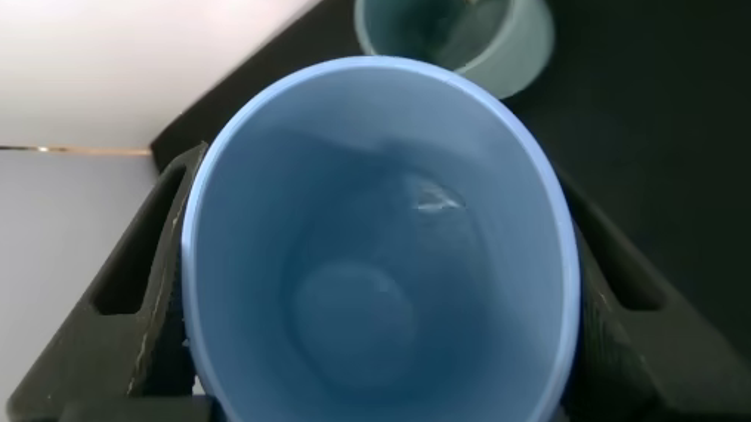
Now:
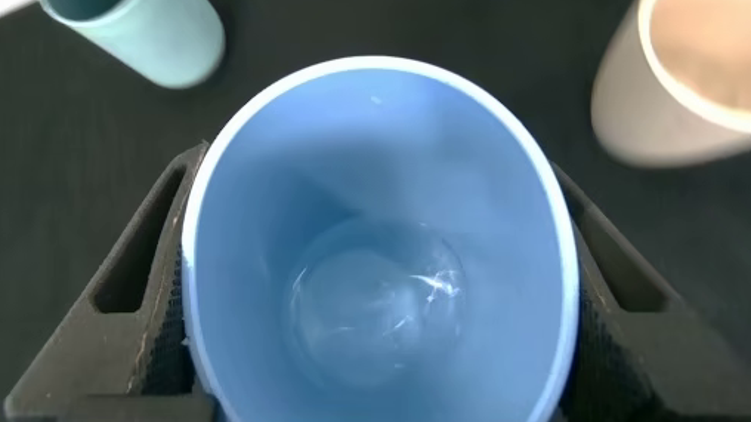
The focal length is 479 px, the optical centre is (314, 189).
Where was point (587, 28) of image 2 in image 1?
out of view
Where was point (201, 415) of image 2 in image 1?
on the gripper
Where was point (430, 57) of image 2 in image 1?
out of view
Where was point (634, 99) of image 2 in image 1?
out of view
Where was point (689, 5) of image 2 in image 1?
out of view
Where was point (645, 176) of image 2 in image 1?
out of view
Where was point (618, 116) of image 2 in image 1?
out of view
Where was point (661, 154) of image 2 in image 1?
out of view
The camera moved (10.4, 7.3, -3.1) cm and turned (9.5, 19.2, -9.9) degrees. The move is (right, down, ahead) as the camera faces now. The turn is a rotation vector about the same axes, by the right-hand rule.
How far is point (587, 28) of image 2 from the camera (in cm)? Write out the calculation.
Same point in image 1: out of view, so can't triangulate
Depth ≈ 27.7 cm
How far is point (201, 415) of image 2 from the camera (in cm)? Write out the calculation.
Same point in image 1: it moves with the camera, so can't triangulate
Depth ≈ 6.1 cm
